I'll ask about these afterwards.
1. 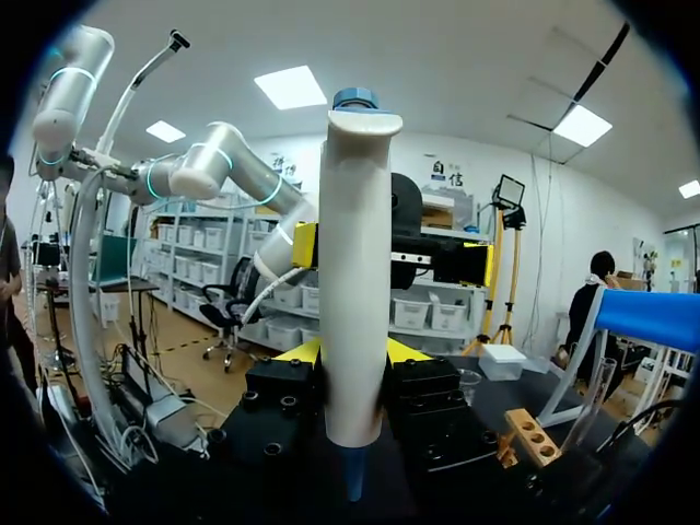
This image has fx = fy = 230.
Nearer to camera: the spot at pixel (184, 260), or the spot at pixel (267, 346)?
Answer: The spot at pixel (267, 346).
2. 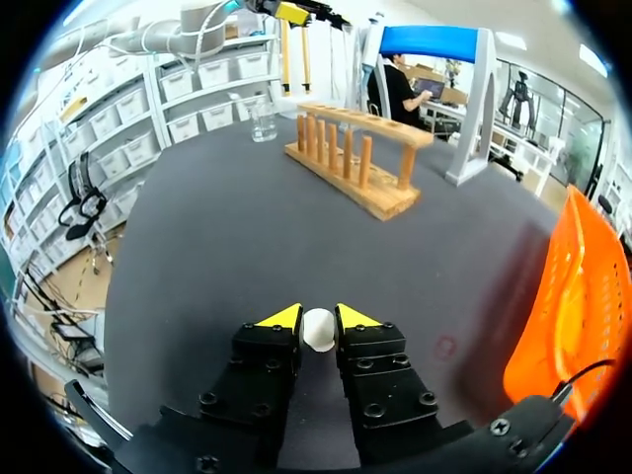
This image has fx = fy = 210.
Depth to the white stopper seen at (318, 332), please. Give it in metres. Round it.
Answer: 0.1 m.
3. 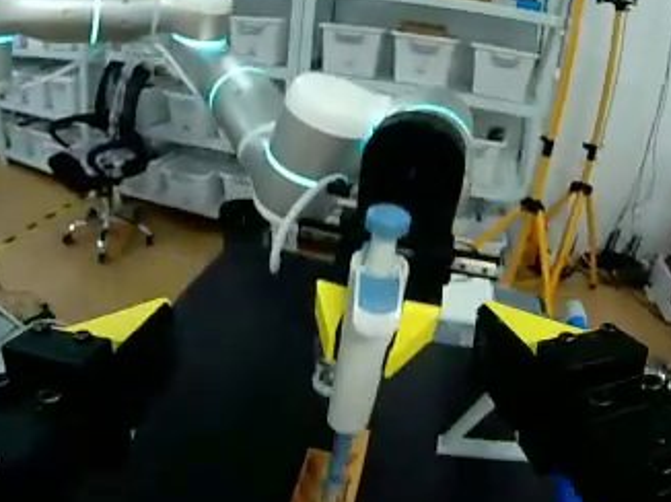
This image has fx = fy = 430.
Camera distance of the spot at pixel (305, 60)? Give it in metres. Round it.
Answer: 1.8 m.
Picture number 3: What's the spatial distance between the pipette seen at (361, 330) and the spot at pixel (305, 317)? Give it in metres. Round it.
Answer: 0.6 m.
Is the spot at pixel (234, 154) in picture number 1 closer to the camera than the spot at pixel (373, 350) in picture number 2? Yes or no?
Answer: No.
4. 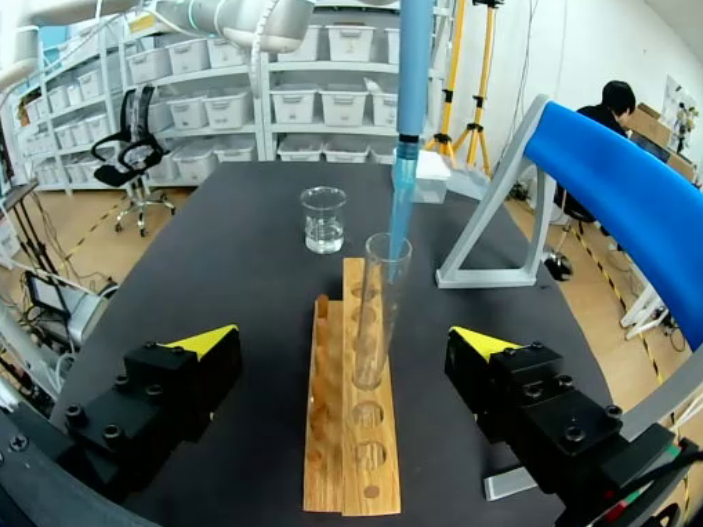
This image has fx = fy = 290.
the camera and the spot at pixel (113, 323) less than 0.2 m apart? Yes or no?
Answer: No.
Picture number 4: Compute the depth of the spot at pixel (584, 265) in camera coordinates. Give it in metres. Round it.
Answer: 1.6 m.
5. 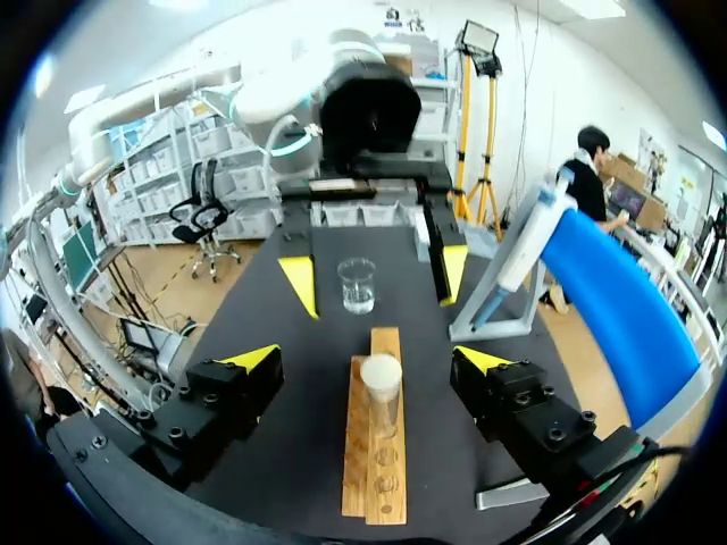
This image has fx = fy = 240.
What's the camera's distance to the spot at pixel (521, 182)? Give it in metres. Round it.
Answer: 2.1 m.
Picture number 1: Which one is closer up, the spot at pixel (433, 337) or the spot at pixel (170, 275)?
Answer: The spot at pixel (433, 337).
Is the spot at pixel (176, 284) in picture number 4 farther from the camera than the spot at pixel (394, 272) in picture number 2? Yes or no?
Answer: Yes.
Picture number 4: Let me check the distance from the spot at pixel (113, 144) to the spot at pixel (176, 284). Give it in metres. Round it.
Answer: 2.4 m.
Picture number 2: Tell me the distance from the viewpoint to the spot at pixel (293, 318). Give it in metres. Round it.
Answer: 0.1 m.
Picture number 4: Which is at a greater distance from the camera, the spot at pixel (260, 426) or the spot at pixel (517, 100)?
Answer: The spot at pixel (517, 100).
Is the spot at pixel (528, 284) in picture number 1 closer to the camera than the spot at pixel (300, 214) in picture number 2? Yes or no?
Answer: No.
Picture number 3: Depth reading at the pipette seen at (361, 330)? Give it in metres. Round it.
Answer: 0.2 m.
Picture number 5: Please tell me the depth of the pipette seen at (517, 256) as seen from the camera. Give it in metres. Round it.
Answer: 0.2 m.
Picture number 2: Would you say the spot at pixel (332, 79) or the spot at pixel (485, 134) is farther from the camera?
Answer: The spot at pixel (332, 79).
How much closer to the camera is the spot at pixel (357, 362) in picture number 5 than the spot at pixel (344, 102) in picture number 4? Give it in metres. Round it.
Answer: 1.2 m.
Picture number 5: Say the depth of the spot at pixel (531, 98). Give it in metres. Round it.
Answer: 1.5 m.
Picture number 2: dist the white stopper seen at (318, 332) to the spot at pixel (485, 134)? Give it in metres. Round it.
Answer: 0.4 m.
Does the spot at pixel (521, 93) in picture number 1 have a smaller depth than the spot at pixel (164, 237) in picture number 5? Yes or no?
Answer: Yes.
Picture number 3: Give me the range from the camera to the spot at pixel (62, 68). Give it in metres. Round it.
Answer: 2.4 m.
